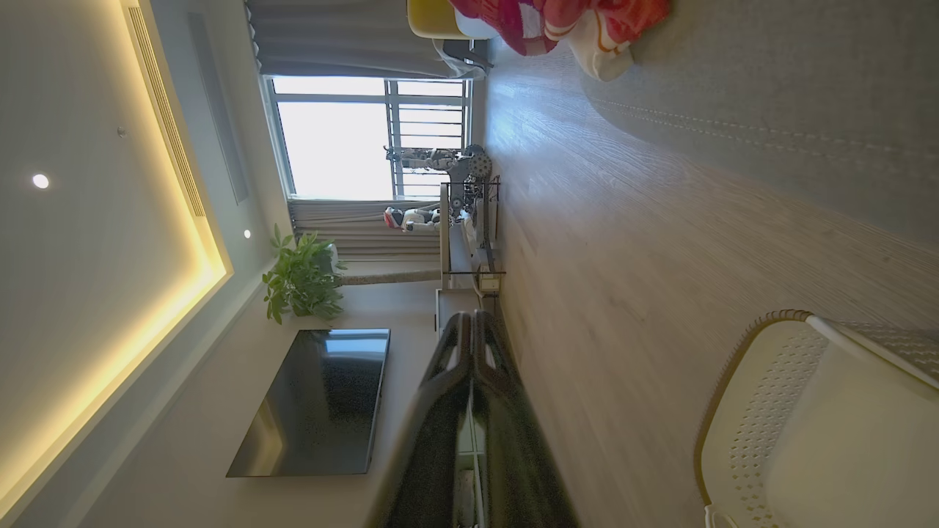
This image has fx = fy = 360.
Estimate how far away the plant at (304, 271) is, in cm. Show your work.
Actual size ≈ 68.2 cm
Edge pixels: (264, 274), (334, 269)
Size in pixels = √((334 - 264)² + (274 - 269)²) = 70 px
Distance = focal length · actual size / size in pixels = 360 · 68.2 / 70 = 350.7 cm
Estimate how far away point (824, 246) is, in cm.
41.9
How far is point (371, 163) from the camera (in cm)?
390.5
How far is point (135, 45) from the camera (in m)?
2.601
